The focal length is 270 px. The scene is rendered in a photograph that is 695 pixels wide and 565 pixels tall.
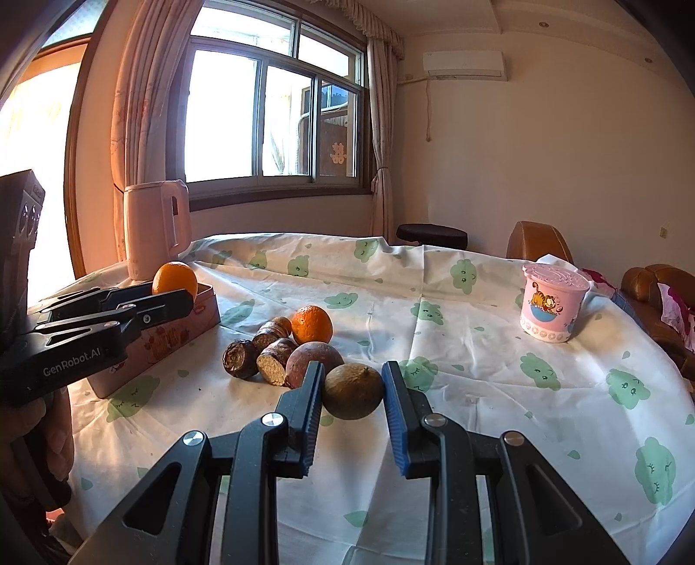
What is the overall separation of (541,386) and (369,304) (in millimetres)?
247

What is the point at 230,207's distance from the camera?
4.294 feet

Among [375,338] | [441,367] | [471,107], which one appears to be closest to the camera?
[441,367]

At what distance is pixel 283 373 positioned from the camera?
211 mm

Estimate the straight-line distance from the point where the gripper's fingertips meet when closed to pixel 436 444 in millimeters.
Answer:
65

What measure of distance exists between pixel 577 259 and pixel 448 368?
7.897ft

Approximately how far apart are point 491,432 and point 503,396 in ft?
0.157

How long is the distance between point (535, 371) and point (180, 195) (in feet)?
2.166

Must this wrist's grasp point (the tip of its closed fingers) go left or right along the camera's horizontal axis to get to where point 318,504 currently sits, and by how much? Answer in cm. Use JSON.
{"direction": "left", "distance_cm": 2.0}

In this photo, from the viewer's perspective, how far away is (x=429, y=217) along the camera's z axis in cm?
241.5

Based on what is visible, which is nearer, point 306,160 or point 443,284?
point 443,284

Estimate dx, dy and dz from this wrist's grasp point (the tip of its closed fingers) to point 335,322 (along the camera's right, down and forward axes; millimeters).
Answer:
(-20, -9, 192)

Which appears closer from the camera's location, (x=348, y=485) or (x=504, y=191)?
(x=348, y=485)

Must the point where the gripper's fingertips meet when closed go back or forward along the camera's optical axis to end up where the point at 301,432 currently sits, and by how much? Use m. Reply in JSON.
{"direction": "back", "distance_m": 0.056}

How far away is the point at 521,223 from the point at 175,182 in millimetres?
1525

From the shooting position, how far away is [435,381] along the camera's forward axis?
0.728 ft

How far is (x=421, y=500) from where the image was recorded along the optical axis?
12.2 centimetres

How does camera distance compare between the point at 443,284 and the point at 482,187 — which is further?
the point at 482,187

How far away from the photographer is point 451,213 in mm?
2277

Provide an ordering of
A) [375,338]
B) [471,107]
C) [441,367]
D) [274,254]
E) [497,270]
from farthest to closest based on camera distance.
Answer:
[471,107]
[274,254]
[497,270]
[375,338]
[441,367]

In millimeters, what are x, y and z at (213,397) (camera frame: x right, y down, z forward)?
(-118, 84, 196)

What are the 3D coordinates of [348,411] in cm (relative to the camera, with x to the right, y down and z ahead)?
(-0.1, 4.5, 10.2)

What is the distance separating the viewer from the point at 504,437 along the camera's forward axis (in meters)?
0.063

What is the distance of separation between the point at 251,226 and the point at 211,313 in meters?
1.307

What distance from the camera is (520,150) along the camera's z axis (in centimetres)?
168.3

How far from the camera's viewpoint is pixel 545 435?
0.494 feet

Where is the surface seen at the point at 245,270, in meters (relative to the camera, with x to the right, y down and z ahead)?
(-0.195, -0.055, 0.468)
